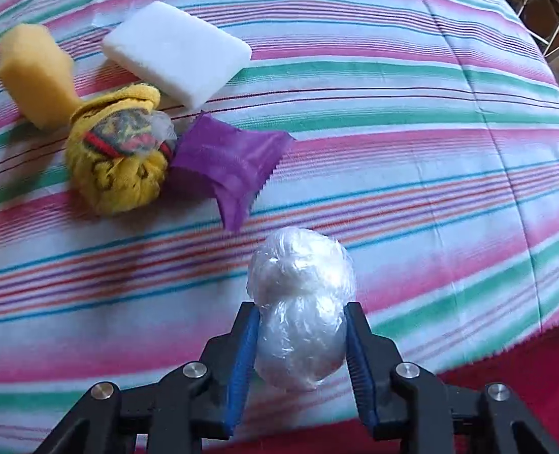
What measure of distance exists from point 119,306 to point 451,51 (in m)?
0.347

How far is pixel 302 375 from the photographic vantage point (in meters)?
0.109

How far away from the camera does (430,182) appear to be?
0.655ft

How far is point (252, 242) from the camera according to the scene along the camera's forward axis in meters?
0.172

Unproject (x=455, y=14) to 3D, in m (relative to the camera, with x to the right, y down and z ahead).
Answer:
(0.200, -0.250, 0.257)

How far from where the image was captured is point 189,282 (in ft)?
0.532

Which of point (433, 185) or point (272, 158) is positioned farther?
point (433, 185)

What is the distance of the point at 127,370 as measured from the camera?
5.72 inches

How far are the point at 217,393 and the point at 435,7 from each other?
38.9 cm

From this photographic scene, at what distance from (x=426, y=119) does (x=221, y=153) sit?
0.539 ft

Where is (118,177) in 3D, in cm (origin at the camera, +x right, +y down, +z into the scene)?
(-7.2, -2.2, 12.4)

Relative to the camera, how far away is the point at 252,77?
0.196 m

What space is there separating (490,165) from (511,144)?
0.166 feet

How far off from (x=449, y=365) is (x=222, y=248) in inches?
6.55

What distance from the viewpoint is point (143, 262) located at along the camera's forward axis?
6.33 inches

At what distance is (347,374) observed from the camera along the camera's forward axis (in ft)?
0.533

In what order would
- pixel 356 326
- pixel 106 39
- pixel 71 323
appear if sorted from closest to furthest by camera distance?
pixel 356 326 → pixel 71 323 → pixel 106 39

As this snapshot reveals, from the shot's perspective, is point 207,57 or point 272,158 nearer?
point 272,158

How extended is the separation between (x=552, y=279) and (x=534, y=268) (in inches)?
1.40

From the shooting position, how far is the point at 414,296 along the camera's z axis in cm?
17.9

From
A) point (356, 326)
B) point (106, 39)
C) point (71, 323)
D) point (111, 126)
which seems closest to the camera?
point (356, 326)

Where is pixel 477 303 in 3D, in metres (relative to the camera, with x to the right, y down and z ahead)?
(0.139, 0.055, 0.185)

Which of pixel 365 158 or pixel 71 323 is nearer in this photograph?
pixel 71 323
